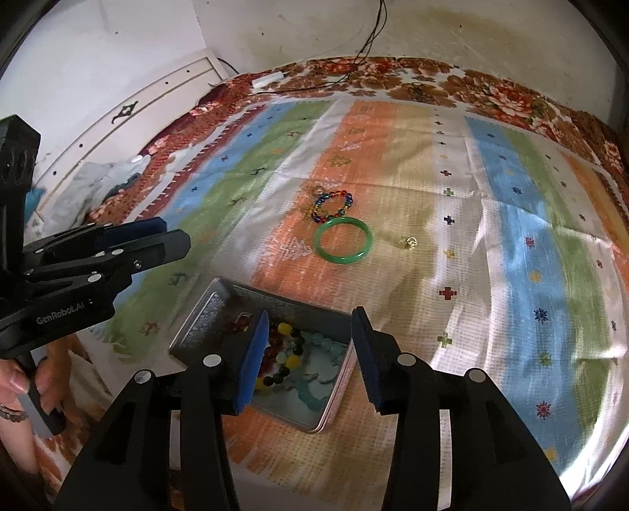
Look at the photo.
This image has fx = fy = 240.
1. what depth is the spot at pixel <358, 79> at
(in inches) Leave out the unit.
27.3
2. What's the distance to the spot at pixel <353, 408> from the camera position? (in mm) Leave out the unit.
179
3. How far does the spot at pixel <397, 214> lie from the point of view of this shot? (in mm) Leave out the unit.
317
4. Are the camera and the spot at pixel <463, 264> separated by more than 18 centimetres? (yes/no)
Yes
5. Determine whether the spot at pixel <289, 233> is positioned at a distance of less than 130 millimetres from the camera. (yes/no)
No
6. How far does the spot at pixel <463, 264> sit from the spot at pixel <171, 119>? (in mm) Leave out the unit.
1153
